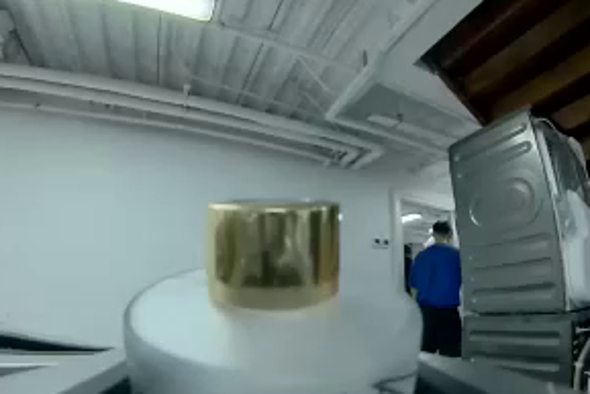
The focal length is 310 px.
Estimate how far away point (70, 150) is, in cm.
209.2
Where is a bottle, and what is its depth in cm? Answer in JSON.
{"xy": [270, 386], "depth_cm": 4.8}
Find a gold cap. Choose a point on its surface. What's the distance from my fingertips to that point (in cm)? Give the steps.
Where the fingertips would meet: at (260, 348), depth ≈ 10.7 cm
Gold cap: at (276, 256), depth ≈ 5.9 cm
Ahead = object depth - fingertip depth = 5.9 - 10.7 = -4.8 cm
Right of the fingertips ≈ 0.6 cm
Down from the fingertips ≈ -4.3 cm
Distance = √(ahead² + right² + down²) = √((-4.8)² + 0.6² + (-4.3)²) = 6.5 cm
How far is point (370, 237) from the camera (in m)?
2.821
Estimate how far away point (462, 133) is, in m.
2.591
